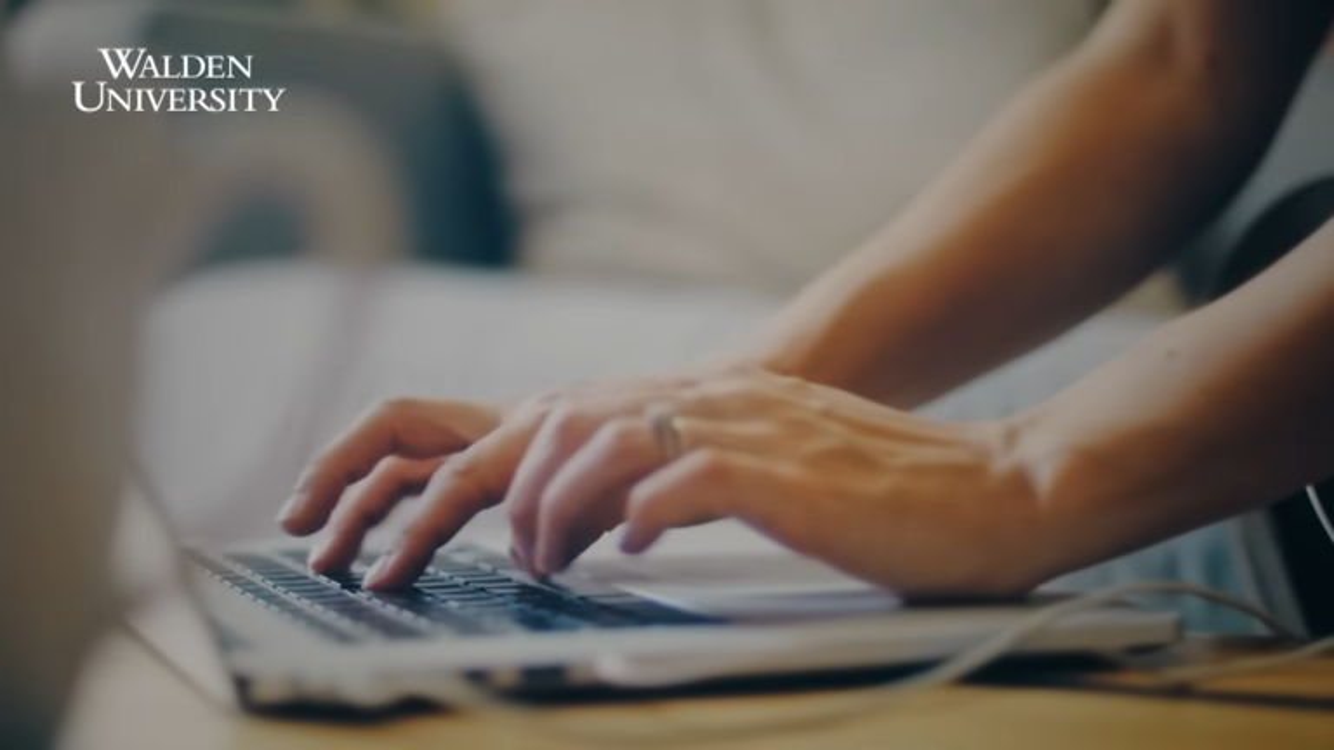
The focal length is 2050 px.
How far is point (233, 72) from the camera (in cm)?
54.2
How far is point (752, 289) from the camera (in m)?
0.709
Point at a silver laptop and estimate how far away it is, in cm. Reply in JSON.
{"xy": [535, 620], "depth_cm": 47.3}
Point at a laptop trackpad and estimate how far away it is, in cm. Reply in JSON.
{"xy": [742, 585], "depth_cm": 53.2}
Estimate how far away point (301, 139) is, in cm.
55.9
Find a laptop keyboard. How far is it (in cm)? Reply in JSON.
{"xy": [431, 599], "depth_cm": 50.2}
